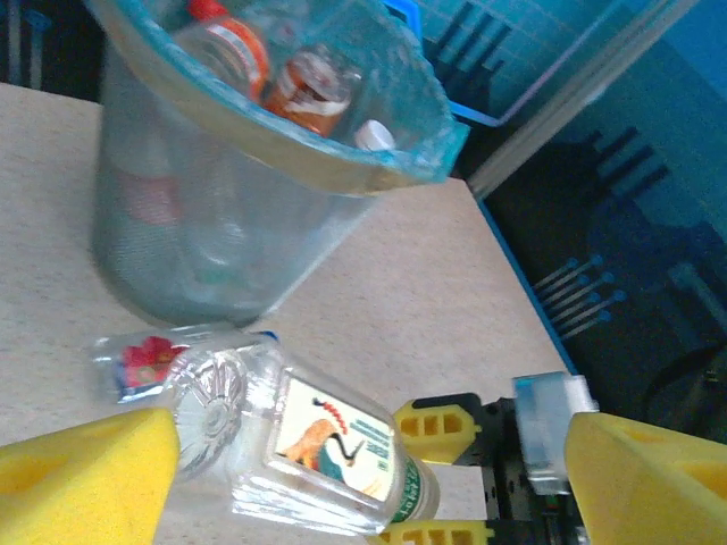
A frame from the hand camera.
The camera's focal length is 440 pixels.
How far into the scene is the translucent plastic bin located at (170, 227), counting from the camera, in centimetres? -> 31.7 cm
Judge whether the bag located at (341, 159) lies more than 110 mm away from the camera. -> Yes
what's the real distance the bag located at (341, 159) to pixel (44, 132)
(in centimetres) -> 41.8 cm
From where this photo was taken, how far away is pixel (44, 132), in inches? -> 18.8 in
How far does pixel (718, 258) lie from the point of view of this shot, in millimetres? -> 645 mm
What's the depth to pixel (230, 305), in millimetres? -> 410 mm
